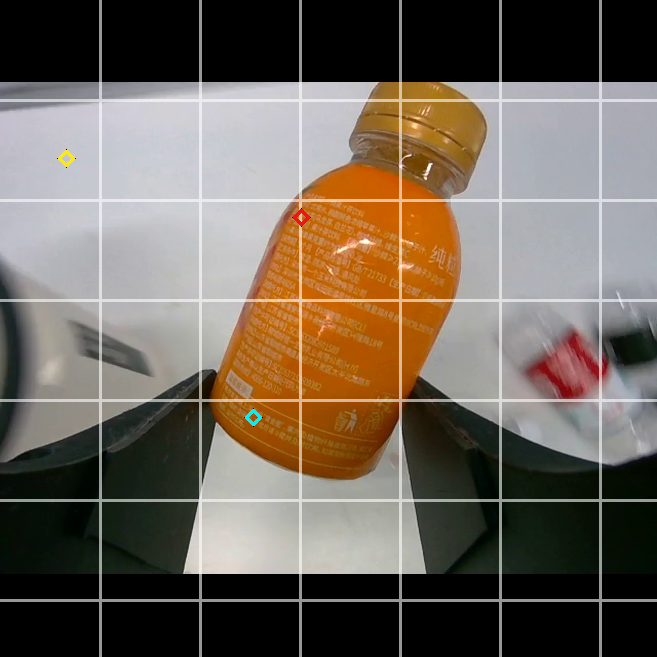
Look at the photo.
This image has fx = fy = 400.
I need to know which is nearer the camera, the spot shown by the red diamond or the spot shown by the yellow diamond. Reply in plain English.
The nearer one is the spot shown by the red diamond.
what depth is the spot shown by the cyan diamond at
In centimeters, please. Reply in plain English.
11.5 centimeters from the camera.
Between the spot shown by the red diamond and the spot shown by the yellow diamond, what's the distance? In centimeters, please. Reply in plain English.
About 51.9 centimeters.
